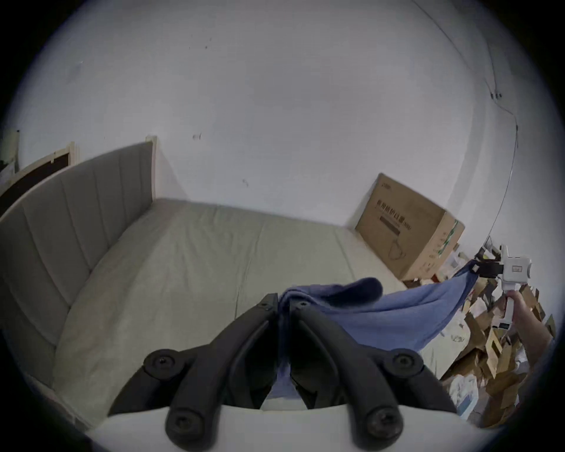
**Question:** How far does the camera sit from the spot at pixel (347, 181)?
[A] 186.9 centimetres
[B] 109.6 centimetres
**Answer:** B

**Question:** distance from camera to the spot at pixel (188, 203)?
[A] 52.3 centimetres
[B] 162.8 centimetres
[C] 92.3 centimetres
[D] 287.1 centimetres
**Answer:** C

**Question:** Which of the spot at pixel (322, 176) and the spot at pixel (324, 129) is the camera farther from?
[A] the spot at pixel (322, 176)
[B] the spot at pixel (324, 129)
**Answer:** A

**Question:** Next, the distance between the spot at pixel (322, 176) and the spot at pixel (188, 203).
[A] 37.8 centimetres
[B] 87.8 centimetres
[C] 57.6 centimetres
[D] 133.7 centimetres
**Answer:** B

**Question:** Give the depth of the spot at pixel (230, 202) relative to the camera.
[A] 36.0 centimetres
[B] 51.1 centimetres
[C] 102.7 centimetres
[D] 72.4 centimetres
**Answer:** C

